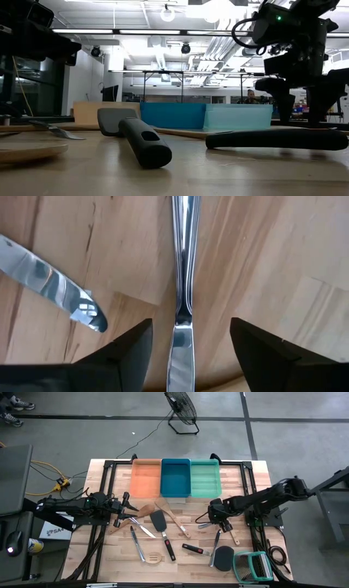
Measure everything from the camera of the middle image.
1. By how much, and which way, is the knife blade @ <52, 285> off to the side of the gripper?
left: 9.3cm
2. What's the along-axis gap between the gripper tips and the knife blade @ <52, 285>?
approximately 1.3cm
